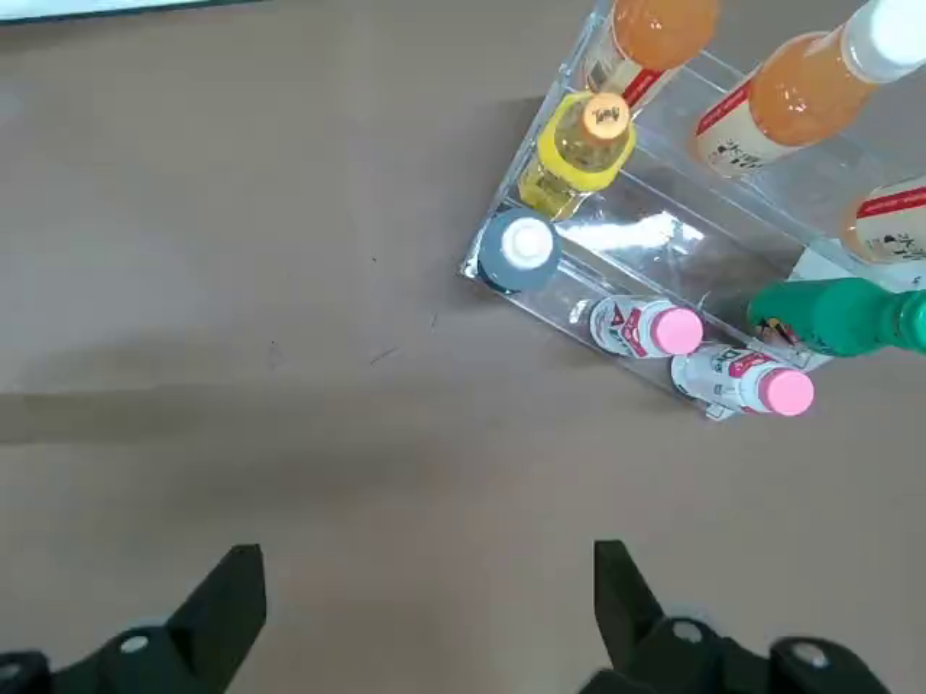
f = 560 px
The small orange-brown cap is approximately 1.2 inches in width.
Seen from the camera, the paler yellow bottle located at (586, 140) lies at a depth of 13.8 inches.
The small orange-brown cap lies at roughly 13.3 inches from the camera.
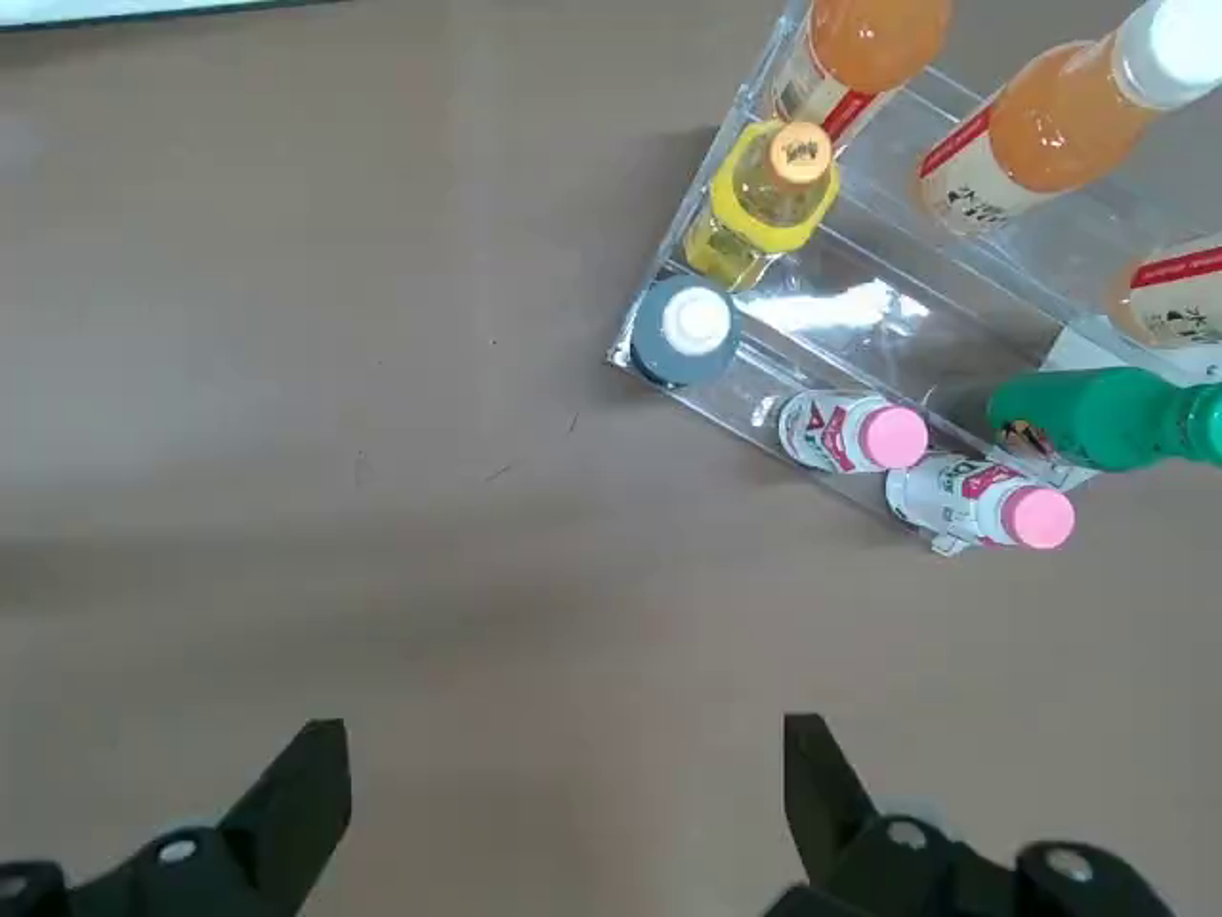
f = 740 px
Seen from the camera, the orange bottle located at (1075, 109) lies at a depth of 12.0 inches.
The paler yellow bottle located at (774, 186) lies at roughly 13.8 inches from the camera.
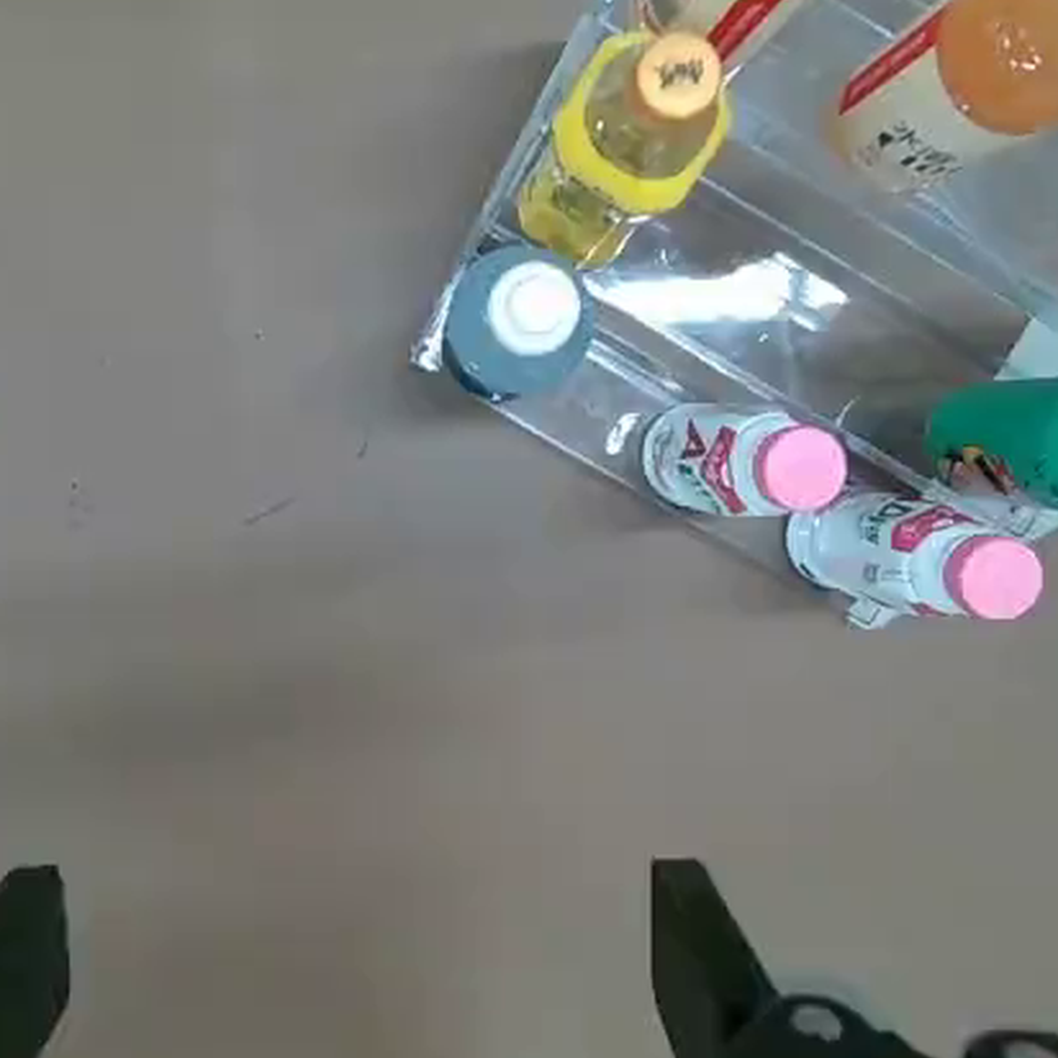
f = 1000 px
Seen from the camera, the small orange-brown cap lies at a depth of 13.0 inches.
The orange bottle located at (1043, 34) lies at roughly 12.1 inches from the camera.
